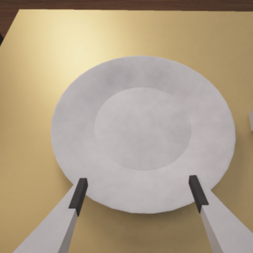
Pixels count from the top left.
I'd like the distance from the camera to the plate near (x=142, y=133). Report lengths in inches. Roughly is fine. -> 10 inches
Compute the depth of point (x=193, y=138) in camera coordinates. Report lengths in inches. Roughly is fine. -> 10 inches
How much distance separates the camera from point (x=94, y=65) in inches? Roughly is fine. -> 13 inches
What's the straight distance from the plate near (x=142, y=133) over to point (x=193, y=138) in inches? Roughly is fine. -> 3 inches
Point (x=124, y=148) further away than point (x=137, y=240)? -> yes
